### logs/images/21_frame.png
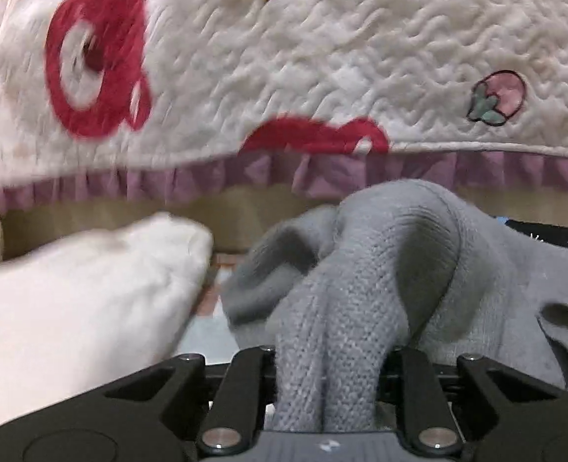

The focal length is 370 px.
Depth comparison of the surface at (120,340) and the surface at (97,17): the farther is the surface at (97,17).
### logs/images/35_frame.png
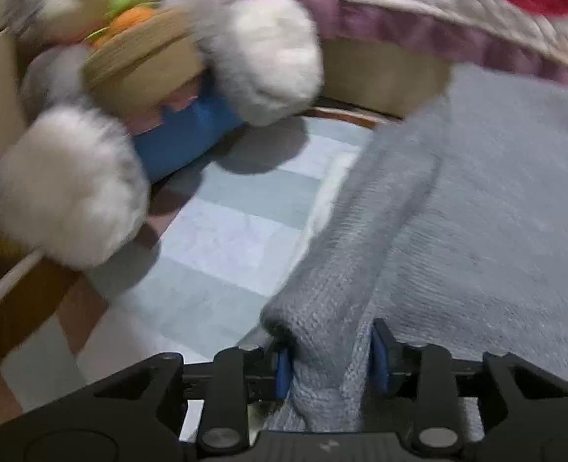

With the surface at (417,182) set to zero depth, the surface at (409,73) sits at 202 mm.
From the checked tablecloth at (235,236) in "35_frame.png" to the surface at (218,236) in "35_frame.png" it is 16 mm.
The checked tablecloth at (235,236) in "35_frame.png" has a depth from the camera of 339 mm.
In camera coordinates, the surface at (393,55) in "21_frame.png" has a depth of 353 mm.
